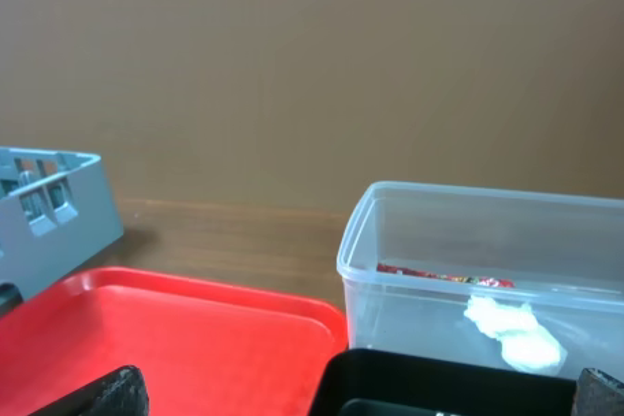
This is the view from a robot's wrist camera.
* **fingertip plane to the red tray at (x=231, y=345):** 22.8 centimeters.
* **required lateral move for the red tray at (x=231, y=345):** Left.
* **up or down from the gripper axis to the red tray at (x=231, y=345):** Down.
